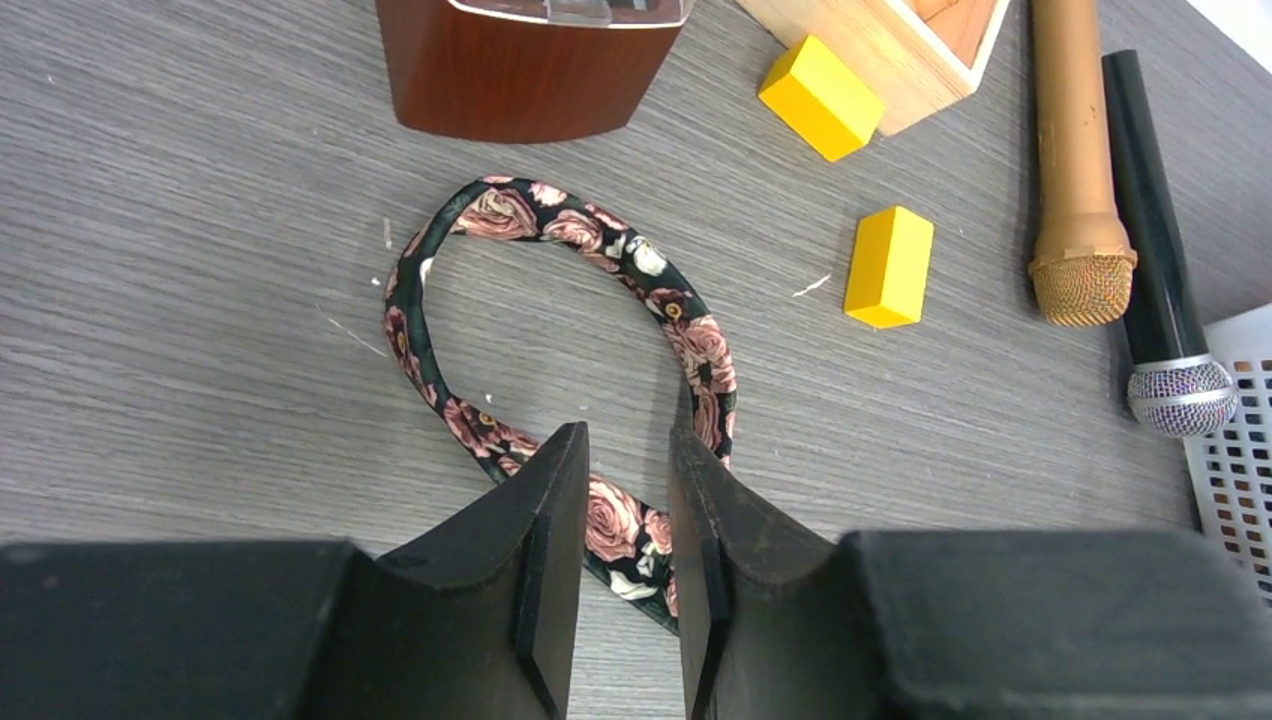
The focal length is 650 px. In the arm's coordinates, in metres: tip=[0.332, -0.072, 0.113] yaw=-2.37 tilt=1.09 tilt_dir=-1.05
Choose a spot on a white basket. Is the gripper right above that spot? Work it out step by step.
White basket: pixel (1230, 465)
Going straight down, the gripper lands at: (509, 449)
Error right in the image ≈ 0.436 m
Error up in the image ≈ -0.005 m
Image right, in the arm's axes = (cos(yaw), sin(yaw)) = (cos(-2.37), sin(-2.37)) = (-0.717, -0.697)
Image up, in the arm's axes = (-sin(yaw), cos(yaw)) = (0.697, -0.717)
Move = error right * image right + error up * image up = 0.436 * (-0.717, -0.697) + (-0.005) * (0.697, -0.717) = (-0.316, -0.300) m
Target = tip + move = (0.332, -0.072) + (-0.316, -0.300) = (0.016, -0.372) m
Distance to move = sqrt((-0.316)^2 + (-0.300)^2) = 0.436 m
Lined up (within 0.02 m)? 0.436 >= 0.02, so no
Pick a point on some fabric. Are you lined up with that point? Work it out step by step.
Fabric: pixel (510, 209)
Going straight down, the gripper lands at: (509, 449)
Error right in the image ≈ -0.007 m
Error up in the image ≈ 0.085 m
Image right, in the arm's axes = (cos(yaw), sin(yaw)) = (cos(-2.37), sin(-2.37)) = (-0.717, -0.697)
Image up, in the arm's axes = (-sin(yaw), cos(yaw)) = (0.697, -0.717)
Move = error right * image right + error up * image up = -0.007 * (-0.717, -0.697) + 0.085 * (0.697, -0.717) = (0.064, -0.056) m
Target = tip + move = (0.332, -0.072) + (0.064, -0.056) = (0.396, -0.128) m
Distance to move = sqrt(0.064^2 + (-0.056)^2) = 0.085 m
Lined up (within 0.02 m)? 0.085 >= 0.02, so no
